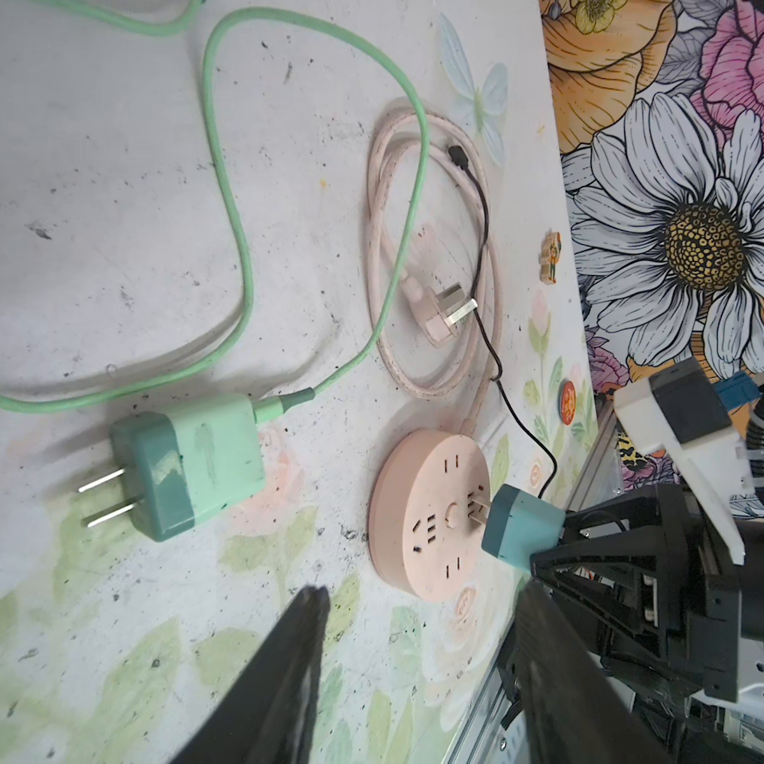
Prompt: Which edge of the green adapter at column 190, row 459, right or left as the camera sees it, should a person grab to hold it at the end nearest the gripper?
Response: right

Prompt: The arm nudges the green adapter directly toward the socket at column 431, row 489. In which image direction does the green adapter move, left or right?
Response: right

Prompt: Would a student be correct in claiming the camera is closer to the green adapter than to the socket?
Response: yes

Prompt: Pulled directly away from the camera, would the socket lead the way ahead of the green adapter?
Response: yes

